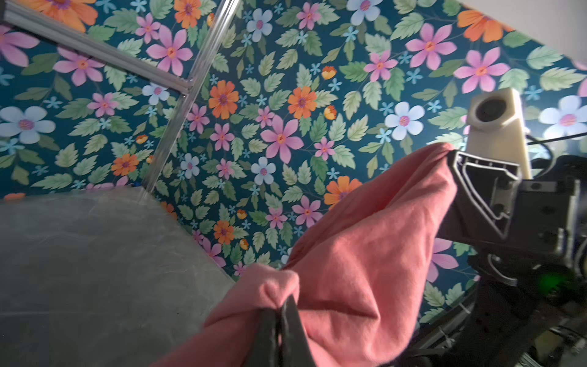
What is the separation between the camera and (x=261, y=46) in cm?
60.8

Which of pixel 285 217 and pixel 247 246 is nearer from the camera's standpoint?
pixel 285 217

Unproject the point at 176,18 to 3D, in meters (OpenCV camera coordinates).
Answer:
(-0.281, -0.415, 0.541)

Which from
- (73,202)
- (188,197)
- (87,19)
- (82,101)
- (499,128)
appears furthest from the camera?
(188,197)

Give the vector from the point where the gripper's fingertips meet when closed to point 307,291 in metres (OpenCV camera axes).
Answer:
(0.013, 0.000, 0.011)

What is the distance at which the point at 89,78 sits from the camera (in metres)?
0.49

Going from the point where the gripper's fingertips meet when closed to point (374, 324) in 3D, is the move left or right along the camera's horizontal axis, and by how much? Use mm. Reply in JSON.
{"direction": "right", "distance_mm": 45}

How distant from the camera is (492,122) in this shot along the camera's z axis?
0.19 meters

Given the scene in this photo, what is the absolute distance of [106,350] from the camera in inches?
15.52

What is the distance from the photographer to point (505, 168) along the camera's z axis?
0.571 feet

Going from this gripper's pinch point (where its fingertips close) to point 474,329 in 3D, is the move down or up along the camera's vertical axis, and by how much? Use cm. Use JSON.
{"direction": "down", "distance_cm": 15.1}

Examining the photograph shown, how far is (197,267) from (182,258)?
5.6cm

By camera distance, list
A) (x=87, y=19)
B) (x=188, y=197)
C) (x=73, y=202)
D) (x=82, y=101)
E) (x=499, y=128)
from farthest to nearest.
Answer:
(x=188, y=197) > (x=73, y=202) > (x=82, y=101) > (x=87, y=19) > (x=499, y=128)

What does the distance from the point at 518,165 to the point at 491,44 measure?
16.36 inches

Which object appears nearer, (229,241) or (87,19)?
(87,19)

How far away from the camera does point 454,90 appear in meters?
0.45

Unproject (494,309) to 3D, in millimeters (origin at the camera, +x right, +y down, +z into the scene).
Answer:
(299, 163, 287)

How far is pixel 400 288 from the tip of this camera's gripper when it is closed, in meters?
0.07

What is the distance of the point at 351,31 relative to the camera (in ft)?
1.69

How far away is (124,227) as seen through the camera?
62.6 cm

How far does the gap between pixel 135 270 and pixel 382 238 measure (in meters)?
0.65

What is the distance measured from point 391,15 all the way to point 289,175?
44.6 cm

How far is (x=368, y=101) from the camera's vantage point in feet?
1.70

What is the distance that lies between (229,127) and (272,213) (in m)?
0.31

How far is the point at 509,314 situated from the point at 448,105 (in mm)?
380

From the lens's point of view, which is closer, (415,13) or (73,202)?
(415,13)

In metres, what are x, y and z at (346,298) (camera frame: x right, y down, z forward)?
(0.031, 0.052, 0.101)
